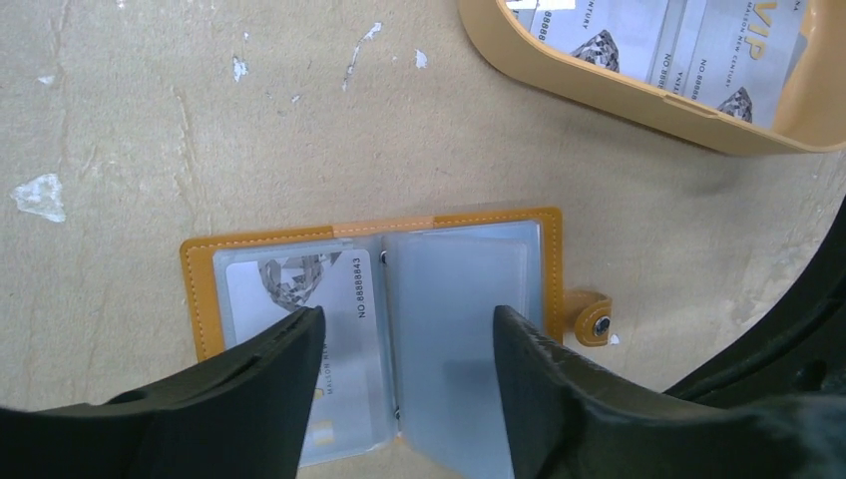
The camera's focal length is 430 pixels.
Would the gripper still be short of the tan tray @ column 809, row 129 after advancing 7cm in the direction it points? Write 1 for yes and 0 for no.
1
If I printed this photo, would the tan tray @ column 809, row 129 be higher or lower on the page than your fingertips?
Higher.
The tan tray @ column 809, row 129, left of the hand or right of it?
Right.
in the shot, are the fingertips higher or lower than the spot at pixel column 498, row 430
Higher.
